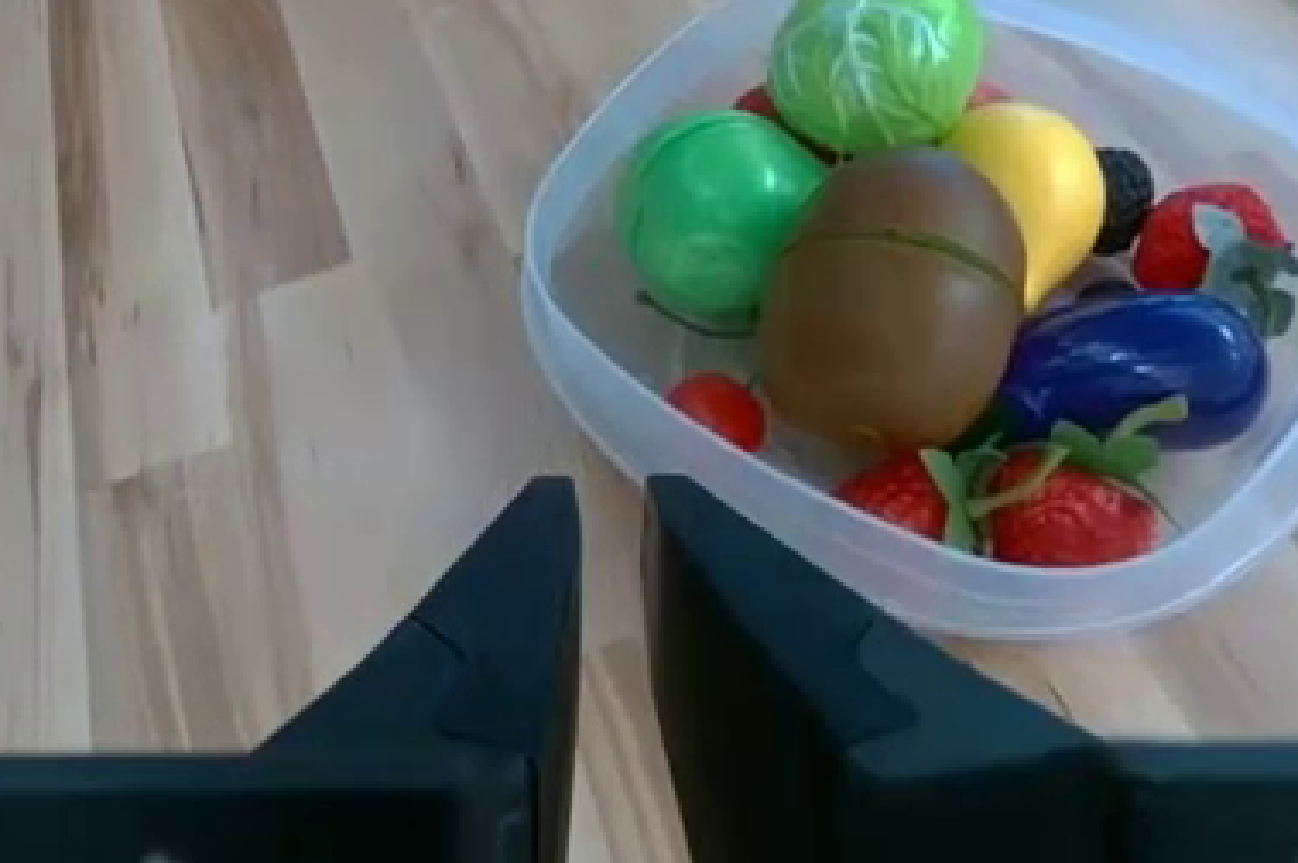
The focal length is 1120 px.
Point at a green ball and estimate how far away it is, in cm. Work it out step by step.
Pixel: (881, 35)
Edge pixels: (772, 58), (981, 58)
Size in the image = 981 - 772 = 209 px
Physical size ≈ 4.8 cm
Distance from the camera = focal length × physical size / size in the image = 1120 × 4.8 / 209 = 25.7 cm
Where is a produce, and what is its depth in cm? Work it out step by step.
Pixel: (888, 327)
Edge pixels: (846, 444), (943, 151)
Size in the image = √((943 - 846)² + (444 - 151)²) = 309 px
Physical size ≈ 6.3 cm
Distance from the camera = focal length × physical size / size in the image = 1120 × 6.3 / 309 = 22.8 cm
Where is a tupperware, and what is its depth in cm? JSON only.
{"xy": [1207, 107], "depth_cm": 28.2}
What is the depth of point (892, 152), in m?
0.23
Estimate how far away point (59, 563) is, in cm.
28.6
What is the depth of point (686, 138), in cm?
26.7
